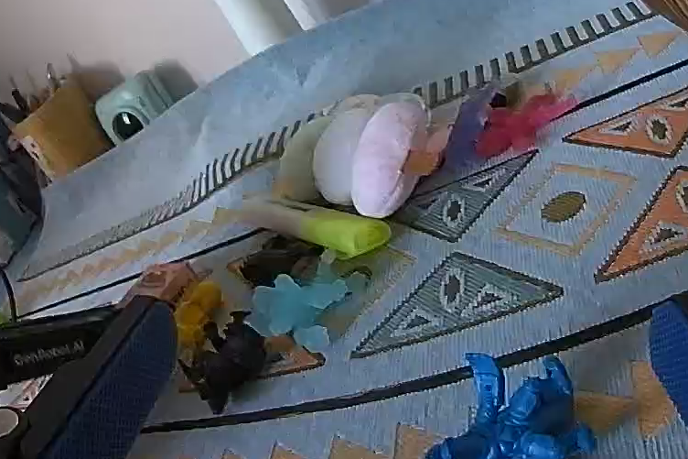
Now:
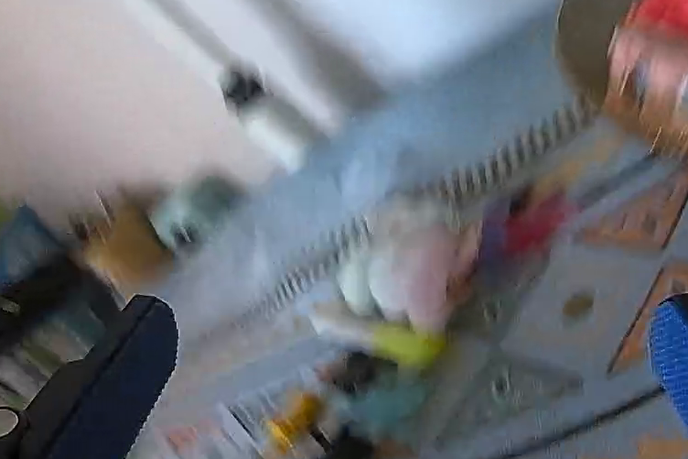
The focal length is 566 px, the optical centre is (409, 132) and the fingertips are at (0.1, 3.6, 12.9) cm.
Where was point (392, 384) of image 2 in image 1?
[311, 278]
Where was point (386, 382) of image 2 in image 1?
[305, 276]
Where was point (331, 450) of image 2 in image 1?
[220, 346]
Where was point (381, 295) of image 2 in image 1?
[324, 176]
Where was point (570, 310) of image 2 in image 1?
[552, 211]
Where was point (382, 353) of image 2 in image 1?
[309, 236]
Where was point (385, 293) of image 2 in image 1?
[330, 174]
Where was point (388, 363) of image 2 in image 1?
[312, 250]
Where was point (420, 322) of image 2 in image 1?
[365, 206]
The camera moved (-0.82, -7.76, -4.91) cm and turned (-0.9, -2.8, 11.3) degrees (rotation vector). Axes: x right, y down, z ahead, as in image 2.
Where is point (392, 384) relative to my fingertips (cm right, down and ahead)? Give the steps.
In image 1: (311, 278)
Lens distortion: too large to triangulate
Depth ≈ 30.3 cm
Right of the camera ≈ -1.0 cm
Down from the camera ≈ 14.5 cm
Offset = (right, down, depth) − fingertips = (-1.0, 14.5, 30.3) − (0.1, 3.6, 12.9) = (-1.1, 10.9, 17.4) cm
Would the fingertips close on that exact spot? no
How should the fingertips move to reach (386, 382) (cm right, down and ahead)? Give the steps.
In image 1: (305, 276)
Lens distortion: too large to triangulate
Depth ≈ 30.7 cm
Right of the camera ≈ -1.3 cm
Down from the camera ≈ 14.5 cm
Offset = (right, down, depth) − fingertips = (-1.3, 14.5, 30.7) − (0.1, 3.6, 12.9) = (-1.4, 10.9, 17.8) cm
Would the fingertips close on that exact spot? no
